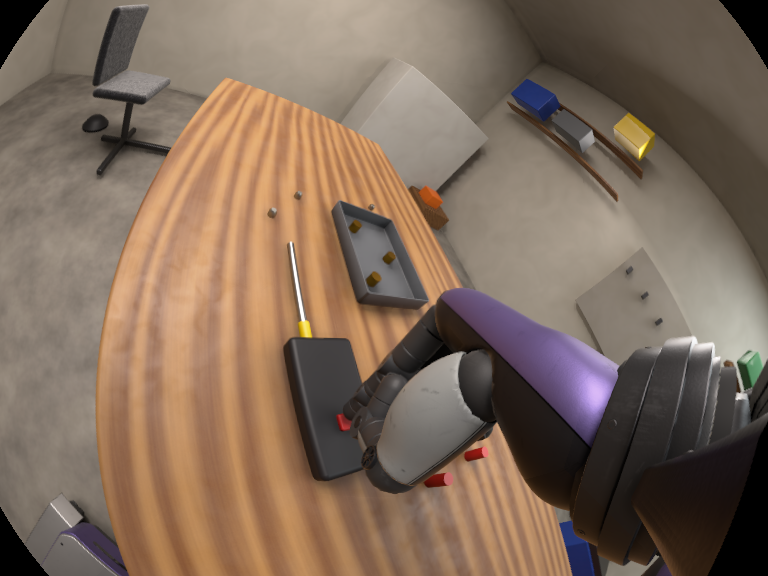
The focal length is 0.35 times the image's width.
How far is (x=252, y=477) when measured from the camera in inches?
7.66

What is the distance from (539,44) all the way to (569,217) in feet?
8.19

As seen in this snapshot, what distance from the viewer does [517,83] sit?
272.6cm

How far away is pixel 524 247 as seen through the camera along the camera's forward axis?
2685 millimetres

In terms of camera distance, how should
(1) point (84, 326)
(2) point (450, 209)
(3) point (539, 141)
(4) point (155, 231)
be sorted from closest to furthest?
(4) point (155, 231)
(1) point (84, 326)
(3) point (539, 141)
(2) point (450, 209)

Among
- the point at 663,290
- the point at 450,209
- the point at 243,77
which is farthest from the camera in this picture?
the point at 450,209

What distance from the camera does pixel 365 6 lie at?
1606 mm

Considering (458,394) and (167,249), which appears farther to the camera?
(167,249)

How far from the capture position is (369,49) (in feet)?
6.80

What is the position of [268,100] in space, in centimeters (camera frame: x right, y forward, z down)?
(-42.2, 74.1, -68.5)

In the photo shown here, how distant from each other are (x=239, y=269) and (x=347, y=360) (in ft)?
0.63

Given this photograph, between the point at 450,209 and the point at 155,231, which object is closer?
the point at 155,231

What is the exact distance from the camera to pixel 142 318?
0.20 metres

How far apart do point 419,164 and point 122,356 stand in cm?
327.1

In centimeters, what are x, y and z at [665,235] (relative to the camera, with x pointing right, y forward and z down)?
(268.2, 147.6, -50.0)

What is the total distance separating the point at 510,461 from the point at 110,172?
2.21 m

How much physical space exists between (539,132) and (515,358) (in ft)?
12.05

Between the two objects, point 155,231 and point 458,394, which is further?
point 155,231

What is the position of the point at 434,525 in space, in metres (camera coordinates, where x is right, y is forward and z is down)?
(0.071, 0.266, 0.335)

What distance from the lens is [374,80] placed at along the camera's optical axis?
2327mm

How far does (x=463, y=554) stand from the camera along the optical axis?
0.813ft

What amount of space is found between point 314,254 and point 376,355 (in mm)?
200

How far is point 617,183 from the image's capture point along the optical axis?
1.86m
